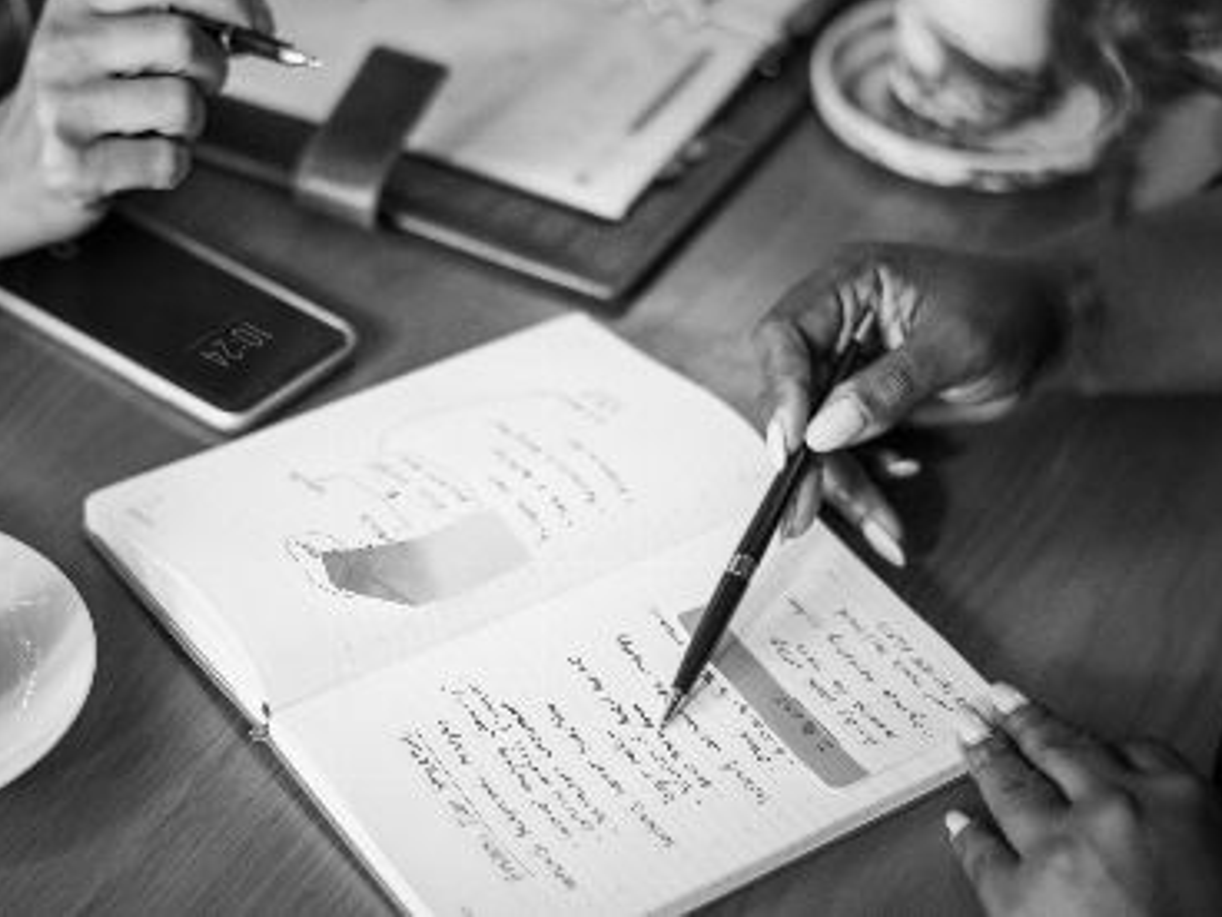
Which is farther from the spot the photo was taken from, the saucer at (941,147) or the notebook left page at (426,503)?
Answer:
The saucer.
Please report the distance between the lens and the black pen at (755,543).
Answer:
Roughly 0.740 metres.
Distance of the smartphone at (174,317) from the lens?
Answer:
Roughly 0.843 metres.
